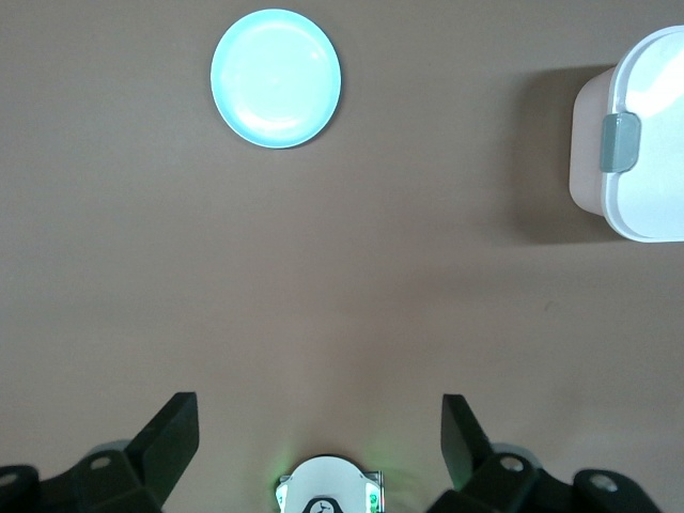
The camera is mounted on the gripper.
Estimate the real-world distance between the box seen at column 641, row 140 and pixel column 494, row 235.
(1) 0.860 m (2) 1.658 m (3) 0.446 m (4) 0.231 m
(4) 0.231 m
What's the camera depth reading for the box seen at column 641, row 140?
(1) 0.048 m (2) 0.103 m (3) 0.220 m (4) 0.468 m
(4) 0.468 m
Determine the distance from pixel column 479, row 57 to pixel column 595, row 239.
(1) 0.112 m (2) 0.335 m (3) 0.232 m (4) 0.161 m
(2) 0.335 m
Find the distance between pixel column 145, row 279 and the camera.
(1) 0.371 m (2) 0.673 m
(2) 0.673 m
dist pixel column 154, row 198 to pixel column 662, row 144?
(1) 0.683 m (2) 1.198 m
(1) 0.683 m
what depth is pixel column 479, row 57 at
(1) 0.591 m (2) 2.845 m (3) 1.297 m
(1) 0.591 m
Of pixel column 612, row 108 and pixel column 154, row 198, which lies nearer to the camera?
(1) pixel column 612, row 108 (2) pixel column 154, row 198
(1) pixel column 612, row 108
